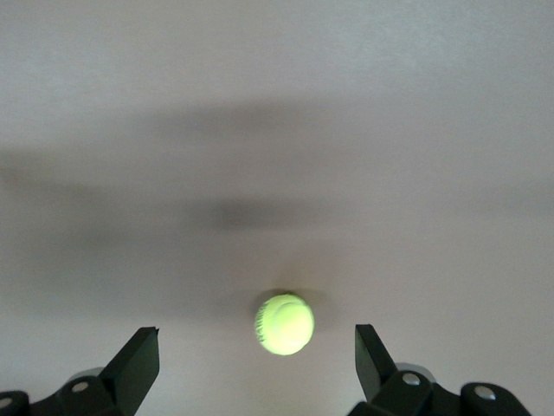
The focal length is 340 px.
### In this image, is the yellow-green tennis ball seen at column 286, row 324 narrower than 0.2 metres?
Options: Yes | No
Yes

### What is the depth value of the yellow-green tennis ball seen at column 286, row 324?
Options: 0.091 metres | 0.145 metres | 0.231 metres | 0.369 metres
0.369 metres

